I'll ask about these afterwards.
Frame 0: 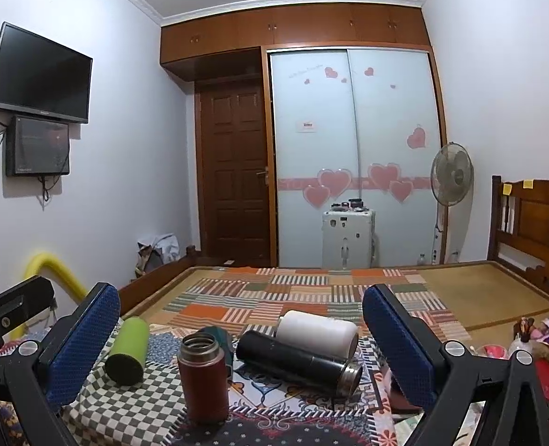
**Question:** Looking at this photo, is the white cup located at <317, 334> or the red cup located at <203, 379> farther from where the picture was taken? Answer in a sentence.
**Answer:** The white cup is more distant.

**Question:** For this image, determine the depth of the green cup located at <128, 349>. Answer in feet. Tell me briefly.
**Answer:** 1.3 feet, roughly.

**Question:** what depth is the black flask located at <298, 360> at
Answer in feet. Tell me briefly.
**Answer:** Depth: 1.3 feet.

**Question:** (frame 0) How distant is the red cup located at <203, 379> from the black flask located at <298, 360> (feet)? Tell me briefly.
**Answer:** Approximately 0.5 feet.

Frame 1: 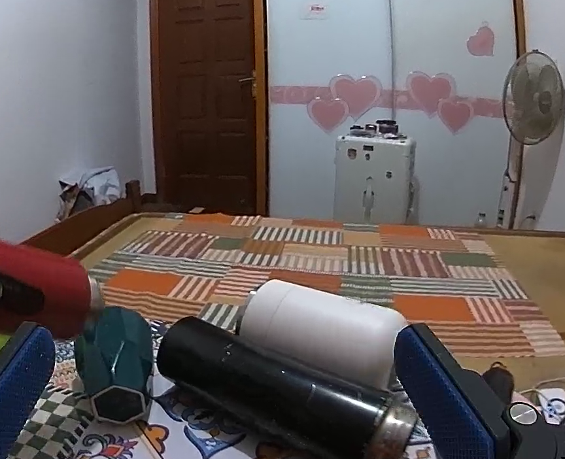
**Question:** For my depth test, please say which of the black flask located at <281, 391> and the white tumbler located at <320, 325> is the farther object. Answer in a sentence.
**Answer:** The white tumbler is further.

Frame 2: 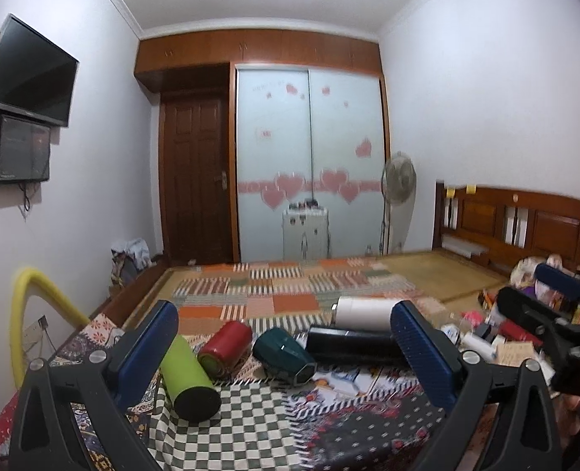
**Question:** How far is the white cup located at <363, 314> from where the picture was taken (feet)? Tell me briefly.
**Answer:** 1.4 feet, roughly.

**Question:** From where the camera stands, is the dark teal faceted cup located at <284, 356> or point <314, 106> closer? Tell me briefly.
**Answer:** Should be the dark teal faceted cup located at <284, 356>.

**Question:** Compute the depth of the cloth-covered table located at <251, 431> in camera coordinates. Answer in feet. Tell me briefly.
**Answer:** Looks like 0.8 feet.

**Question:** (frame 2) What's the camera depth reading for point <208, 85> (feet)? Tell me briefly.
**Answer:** 8.0 feet or so.

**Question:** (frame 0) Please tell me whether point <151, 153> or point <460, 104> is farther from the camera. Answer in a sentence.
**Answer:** Point <151, 153> lies farther out.

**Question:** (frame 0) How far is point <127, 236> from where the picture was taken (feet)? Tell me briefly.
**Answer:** 6.5 feet from the camera.

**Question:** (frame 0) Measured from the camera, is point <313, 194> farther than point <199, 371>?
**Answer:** Yep

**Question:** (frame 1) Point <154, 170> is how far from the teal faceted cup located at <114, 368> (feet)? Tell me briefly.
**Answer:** About 9.5 feet.

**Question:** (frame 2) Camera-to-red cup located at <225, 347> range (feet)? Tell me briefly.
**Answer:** Estimated at 1.2 feet.

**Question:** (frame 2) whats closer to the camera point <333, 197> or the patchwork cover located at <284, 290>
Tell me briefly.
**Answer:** Should be the patchwork cover located at <284, 290>.

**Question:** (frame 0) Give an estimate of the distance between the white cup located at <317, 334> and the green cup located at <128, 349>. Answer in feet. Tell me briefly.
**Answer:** Somewhere around 1.0 feet.

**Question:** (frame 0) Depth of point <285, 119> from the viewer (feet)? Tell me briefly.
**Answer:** Estimated at 7.6 feet.

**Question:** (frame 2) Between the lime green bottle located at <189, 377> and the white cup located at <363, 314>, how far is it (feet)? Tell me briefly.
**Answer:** 1.0 feet

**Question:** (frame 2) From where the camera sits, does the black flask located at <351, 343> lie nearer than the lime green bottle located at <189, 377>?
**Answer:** Nope

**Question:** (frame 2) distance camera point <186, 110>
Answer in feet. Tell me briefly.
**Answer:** Approximately 8.4 feet.

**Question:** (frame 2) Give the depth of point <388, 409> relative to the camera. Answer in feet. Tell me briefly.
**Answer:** Approximately 0.9 feet.

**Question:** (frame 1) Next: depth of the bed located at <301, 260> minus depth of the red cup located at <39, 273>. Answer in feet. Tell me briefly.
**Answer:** Just about 3.0 feet.

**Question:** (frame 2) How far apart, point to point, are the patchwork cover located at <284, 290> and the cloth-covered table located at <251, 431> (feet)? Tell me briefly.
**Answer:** Looks like 3.0 feet.

